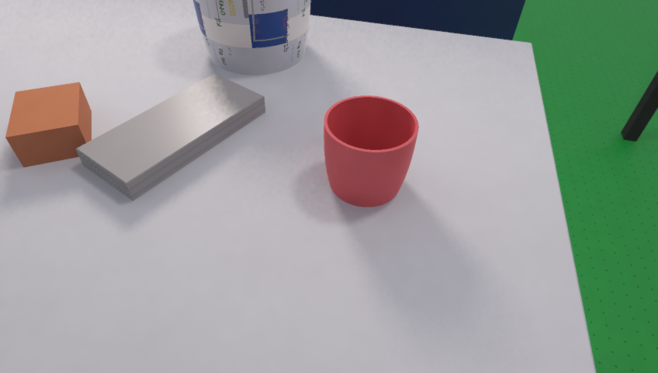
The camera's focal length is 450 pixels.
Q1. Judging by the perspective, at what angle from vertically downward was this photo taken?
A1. 46°

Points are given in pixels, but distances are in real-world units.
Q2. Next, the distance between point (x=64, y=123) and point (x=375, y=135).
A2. 27.4 centimeters

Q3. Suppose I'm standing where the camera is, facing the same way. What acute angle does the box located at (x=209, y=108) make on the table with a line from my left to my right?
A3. 54°

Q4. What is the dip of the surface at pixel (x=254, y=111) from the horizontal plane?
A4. 90°

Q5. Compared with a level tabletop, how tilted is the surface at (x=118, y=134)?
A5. 0°

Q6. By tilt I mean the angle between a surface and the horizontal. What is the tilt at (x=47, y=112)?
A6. 0°

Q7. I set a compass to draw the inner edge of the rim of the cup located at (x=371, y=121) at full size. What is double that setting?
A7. 7.0 centimeters

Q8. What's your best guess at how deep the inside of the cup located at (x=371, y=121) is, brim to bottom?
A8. 6.2 centimeters

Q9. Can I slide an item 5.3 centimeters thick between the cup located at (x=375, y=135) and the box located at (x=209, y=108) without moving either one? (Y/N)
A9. Y

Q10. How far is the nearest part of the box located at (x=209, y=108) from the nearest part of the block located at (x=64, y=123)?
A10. 0.9 centimeters

